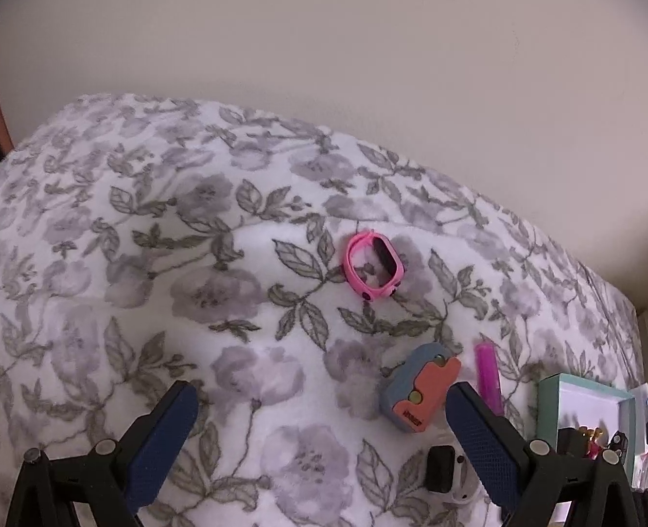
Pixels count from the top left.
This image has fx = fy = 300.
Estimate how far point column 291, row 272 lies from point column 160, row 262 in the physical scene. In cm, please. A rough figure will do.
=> approximately 12 cm
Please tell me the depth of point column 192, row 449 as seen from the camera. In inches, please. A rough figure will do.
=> approximately 6 in
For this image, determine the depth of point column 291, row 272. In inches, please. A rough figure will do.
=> approximately 10 in
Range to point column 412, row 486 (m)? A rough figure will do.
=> approximately 0.17 m
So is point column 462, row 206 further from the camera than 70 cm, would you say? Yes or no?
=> no
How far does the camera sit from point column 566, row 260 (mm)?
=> approximately 355 mm
